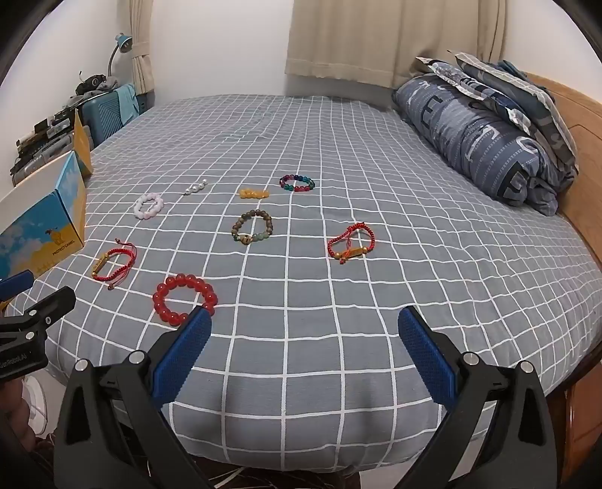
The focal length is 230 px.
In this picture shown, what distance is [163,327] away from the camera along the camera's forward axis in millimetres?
193

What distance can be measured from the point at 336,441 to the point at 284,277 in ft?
0.587

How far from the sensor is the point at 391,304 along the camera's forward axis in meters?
0.240

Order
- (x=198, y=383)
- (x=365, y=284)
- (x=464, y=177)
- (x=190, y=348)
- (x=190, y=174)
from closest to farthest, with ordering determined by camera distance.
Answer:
(x=190, y=348)
(x=198, y=383)
(x=365, y=284)
(x=190, y=174)
(x=464, y=177)

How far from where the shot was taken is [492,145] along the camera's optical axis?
450 millimetres

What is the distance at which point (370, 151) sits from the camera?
65.1cm

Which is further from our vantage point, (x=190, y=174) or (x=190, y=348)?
(x=190, y=174)

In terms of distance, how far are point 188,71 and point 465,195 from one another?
4.738ft

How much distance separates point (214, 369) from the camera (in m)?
0.167

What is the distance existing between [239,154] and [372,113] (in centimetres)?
76.0

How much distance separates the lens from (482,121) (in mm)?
485

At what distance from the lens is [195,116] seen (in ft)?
2.769

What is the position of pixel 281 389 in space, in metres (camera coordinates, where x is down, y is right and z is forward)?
(0.119, -0.021, 0.163)

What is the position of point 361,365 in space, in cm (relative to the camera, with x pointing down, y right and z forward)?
(10.8, 4.8, 18.4)

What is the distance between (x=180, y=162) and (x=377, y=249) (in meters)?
0.498

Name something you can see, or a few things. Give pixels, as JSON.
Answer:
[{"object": "red bead bracelet", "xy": [184, 299]}, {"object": "brown bead bracelet", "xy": [252, 227]}, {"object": "wooden headboard", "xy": [579, 124]}, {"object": "gold tag", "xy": [101, 263]}, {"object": "pink bead bracelet", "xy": [148, 206]}]

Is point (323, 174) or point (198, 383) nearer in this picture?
point (198, 383)

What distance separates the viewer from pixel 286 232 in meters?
0.314
